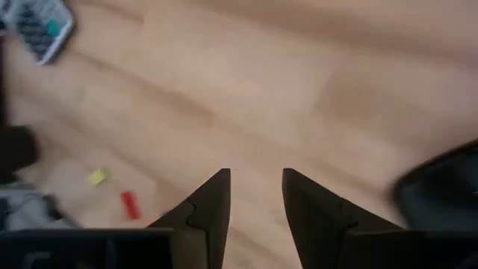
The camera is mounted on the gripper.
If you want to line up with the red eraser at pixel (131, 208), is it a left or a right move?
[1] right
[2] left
2
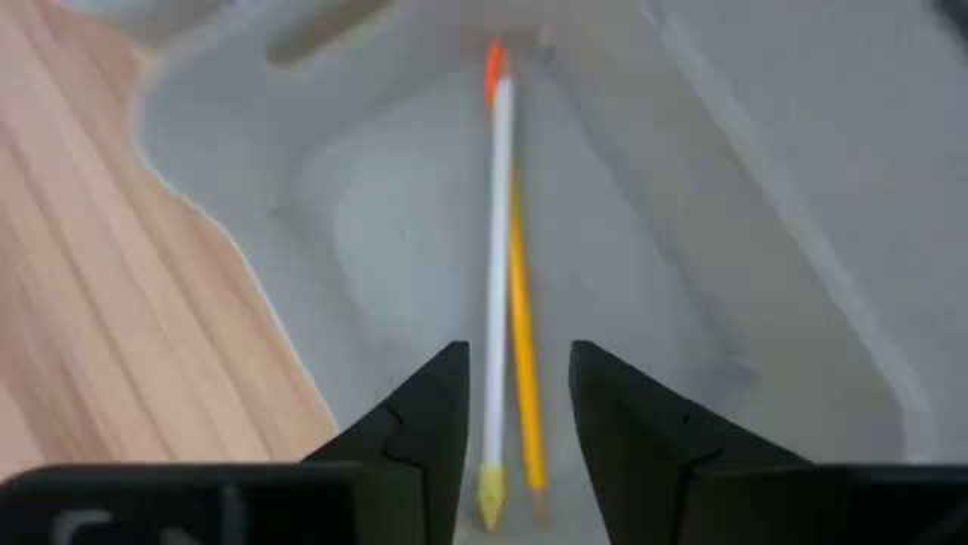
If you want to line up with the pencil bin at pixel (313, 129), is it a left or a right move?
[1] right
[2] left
2
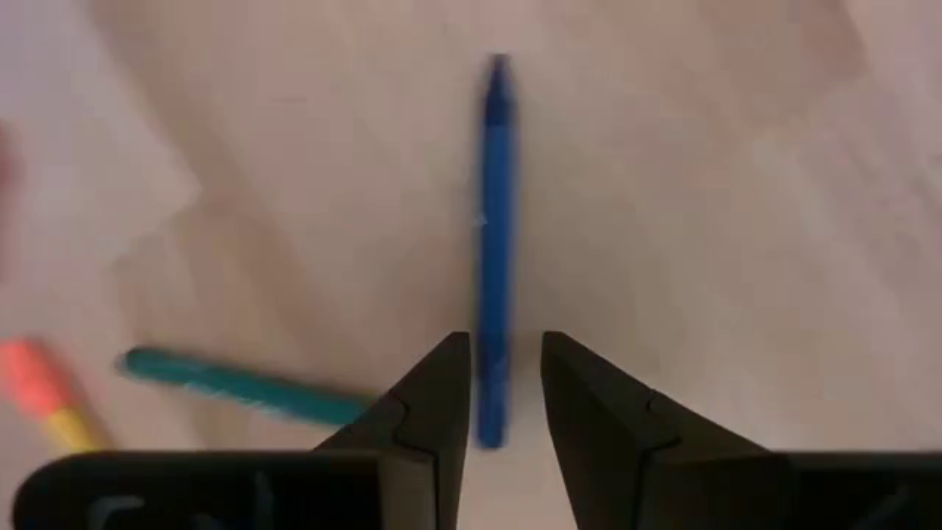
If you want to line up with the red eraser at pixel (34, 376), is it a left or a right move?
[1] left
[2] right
1
